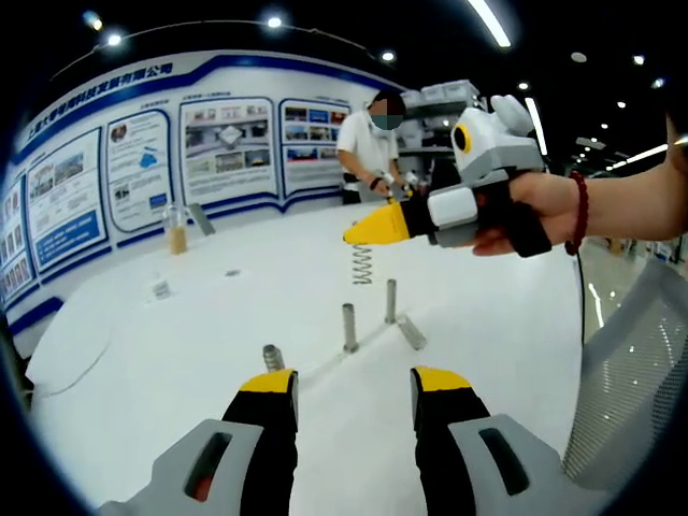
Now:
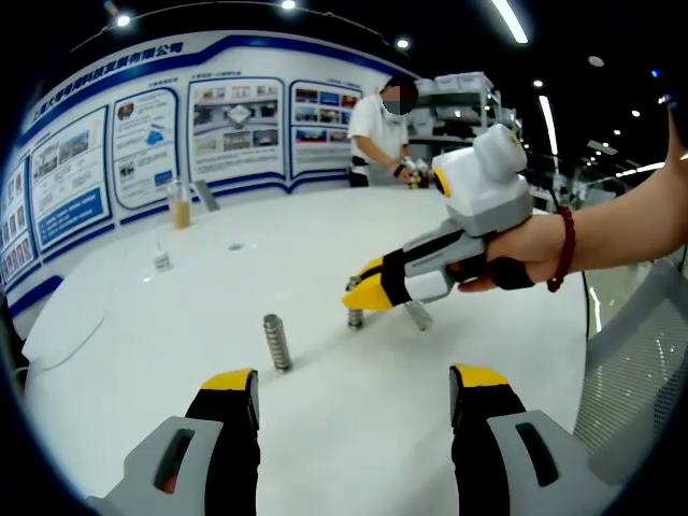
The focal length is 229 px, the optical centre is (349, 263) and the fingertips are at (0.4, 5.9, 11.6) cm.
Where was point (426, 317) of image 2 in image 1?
[420, 336]
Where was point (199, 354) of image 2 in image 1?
[203, 381]
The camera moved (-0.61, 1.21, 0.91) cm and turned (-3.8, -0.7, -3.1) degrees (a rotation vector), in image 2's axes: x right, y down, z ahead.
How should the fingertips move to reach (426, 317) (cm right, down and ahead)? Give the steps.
In image 1: (420, 336)
Lens distortion: small
Corrected for the turn = (420, 336) rotated by (3.8, 0.7, 3.1) degrees = (418, 324)
Parallax in x = 418 − 426 = -8 px, too small to triangulate
Depth by eye ≈ 23.6 cm
Right of the camera ≈ 8.5 cm
Down from the camera ≈ 5.9 cm
Offset = (right, down, depth) − fingertips = (8.5, 5.9, 23.6) − (0.4, 5.9, 11.6) = (8.1, 0.0, 12.0) cm
Would closing now pinch that exact spot? no
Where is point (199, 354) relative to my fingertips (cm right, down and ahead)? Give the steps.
In image 1: (203, 381)
Lens distortion: too large to triangulate
Depth by eye ≈ 18.5 cm
Right of the camera ≈ -15.5 cm
Down from the camera ≈ 9.4 cm
Offset = (right, down, depth) − fingertips = (-15.5, 9.4, 18.5) − (0.4, 5.9, 11.6) = (-15.9, 3.5, 6.9) cm
Would closing now pinch that exact spot? no
